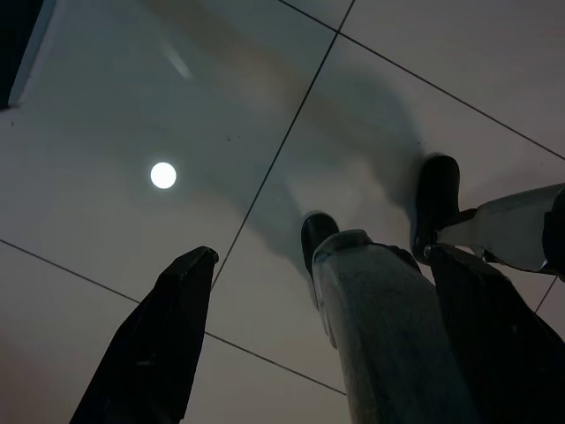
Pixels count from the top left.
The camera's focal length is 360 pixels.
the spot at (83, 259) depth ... 63.5 cm.
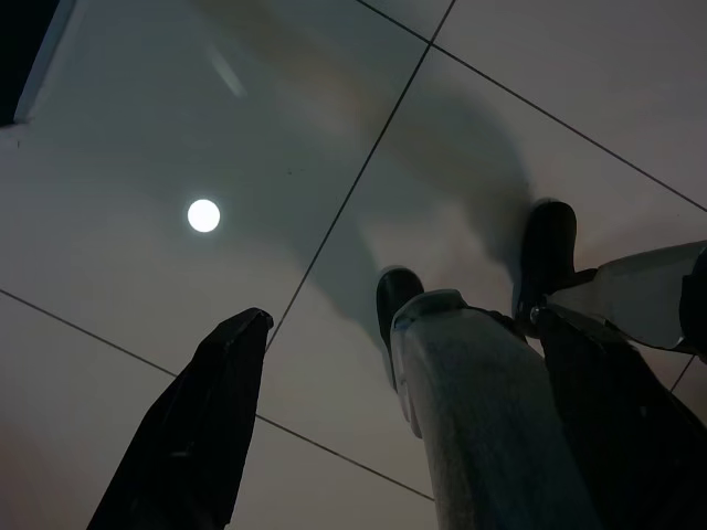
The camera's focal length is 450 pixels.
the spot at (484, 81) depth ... 61.6 cm.
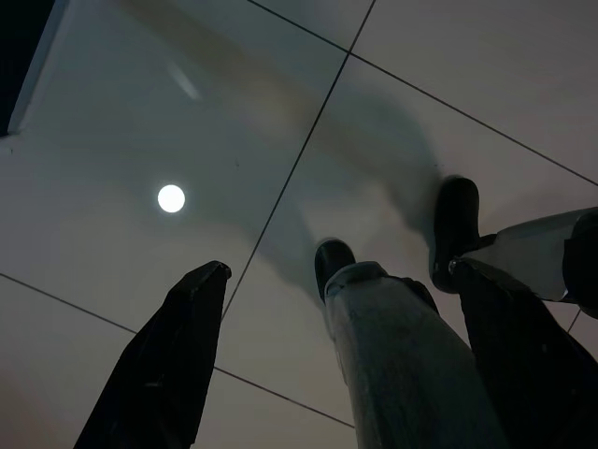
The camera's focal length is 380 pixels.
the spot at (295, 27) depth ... 60.7 cm.
